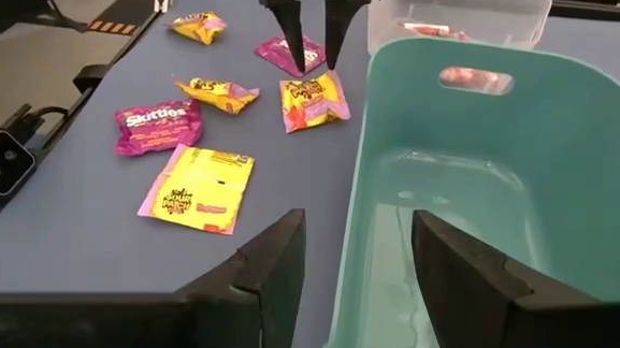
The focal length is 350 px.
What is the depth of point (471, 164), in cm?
34.0
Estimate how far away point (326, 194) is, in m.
0.32
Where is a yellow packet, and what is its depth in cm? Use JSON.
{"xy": [195, 194], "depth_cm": 30.0}
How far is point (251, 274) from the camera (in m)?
0.06
